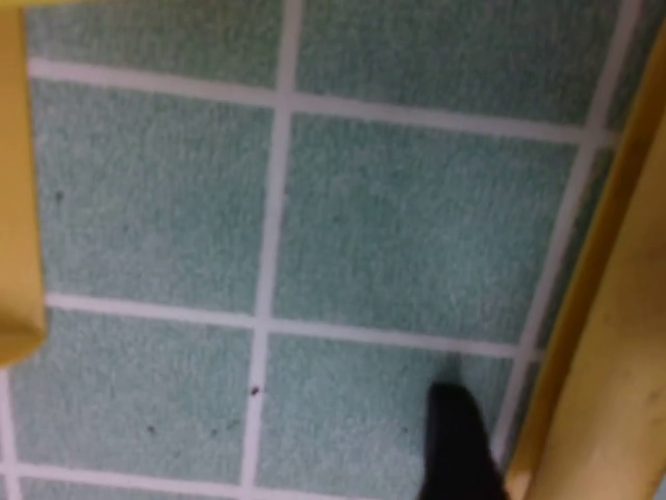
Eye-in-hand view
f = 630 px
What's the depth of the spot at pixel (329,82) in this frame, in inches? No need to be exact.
Approximately 4 inches
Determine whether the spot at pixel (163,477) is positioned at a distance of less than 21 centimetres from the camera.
Yes
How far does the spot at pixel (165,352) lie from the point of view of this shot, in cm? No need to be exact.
Approximately 12 centimetres
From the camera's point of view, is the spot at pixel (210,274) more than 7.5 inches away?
No
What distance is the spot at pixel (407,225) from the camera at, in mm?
Approximately 104 millimetres
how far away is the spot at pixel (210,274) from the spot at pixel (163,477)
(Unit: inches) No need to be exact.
Approximately 2 inches
